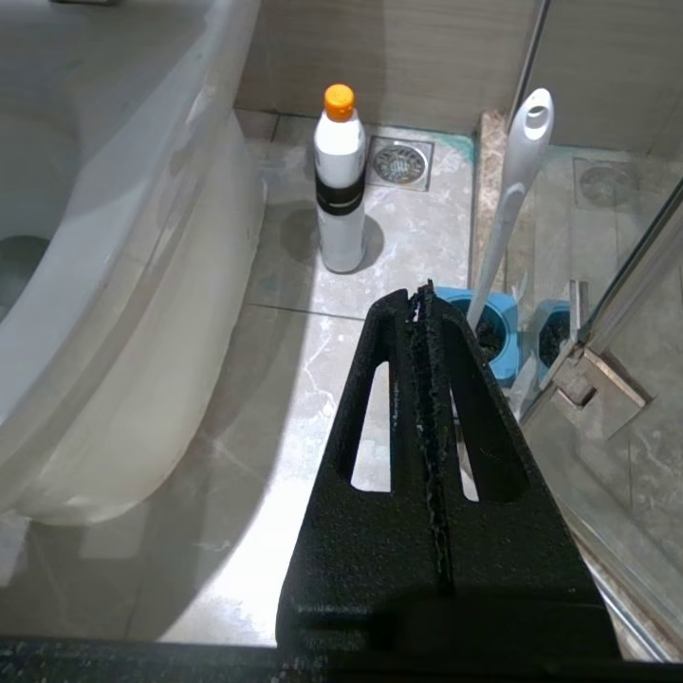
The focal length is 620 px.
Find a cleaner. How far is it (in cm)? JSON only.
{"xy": [340, 140], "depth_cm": 64.7}
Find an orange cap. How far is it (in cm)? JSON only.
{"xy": [340, 96], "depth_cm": 62.7}
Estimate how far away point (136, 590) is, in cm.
65.9
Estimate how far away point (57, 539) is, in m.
0.686
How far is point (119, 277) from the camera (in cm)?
38.7
